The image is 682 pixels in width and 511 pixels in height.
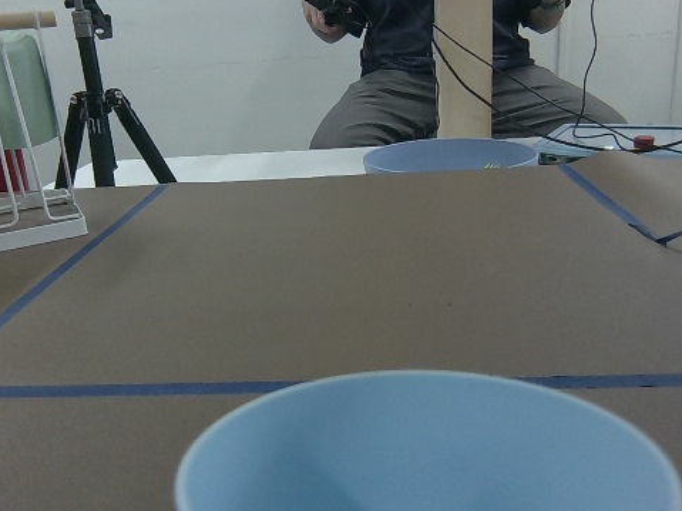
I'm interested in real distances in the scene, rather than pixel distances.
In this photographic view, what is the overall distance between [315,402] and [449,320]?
0.609ft

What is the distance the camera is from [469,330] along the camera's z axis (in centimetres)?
33.9

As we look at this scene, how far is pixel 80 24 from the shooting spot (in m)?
0.793

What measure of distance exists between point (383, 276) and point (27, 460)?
0.743 feet

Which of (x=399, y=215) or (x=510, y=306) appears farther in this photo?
(x=399, y=215)

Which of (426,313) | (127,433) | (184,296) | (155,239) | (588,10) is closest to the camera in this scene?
(127,433)

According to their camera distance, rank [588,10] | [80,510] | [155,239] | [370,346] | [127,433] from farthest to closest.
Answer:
1. [588,10]
2. [155,239]
3. [370,346]
4. [127,433]
5. [80,510]

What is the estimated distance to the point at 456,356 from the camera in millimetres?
315

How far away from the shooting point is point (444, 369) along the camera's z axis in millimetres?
303

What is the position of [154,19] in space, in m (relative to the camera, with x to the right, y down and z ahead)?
(-0.685, -0.868, 2.388)

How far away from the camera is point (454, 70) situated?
1.193 meters

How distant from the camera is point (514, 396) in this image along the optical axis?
0.173 m

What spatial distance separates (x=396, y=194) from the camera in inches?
23.49

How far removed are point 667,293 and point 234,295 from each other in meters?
0.244

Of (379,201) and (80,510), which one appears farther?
(379,201)

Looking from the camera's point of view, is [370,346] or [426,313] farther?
[426,313]

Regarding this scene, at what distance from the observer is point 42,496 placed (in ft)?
0.777

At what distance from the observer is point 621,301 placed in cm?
36.1

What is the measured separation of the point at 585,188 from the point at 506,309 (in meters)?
0.259

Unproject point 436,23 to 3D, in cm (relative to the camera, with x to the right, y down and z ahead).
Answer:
(17.1, -41.8, 118.9)

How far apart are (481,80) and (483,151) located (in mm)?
413

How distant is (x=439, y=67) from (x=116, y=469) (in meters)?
1.092

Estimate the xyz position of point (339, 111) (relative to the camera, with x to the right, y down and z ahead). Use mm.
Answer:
(-3, -314, 1436)
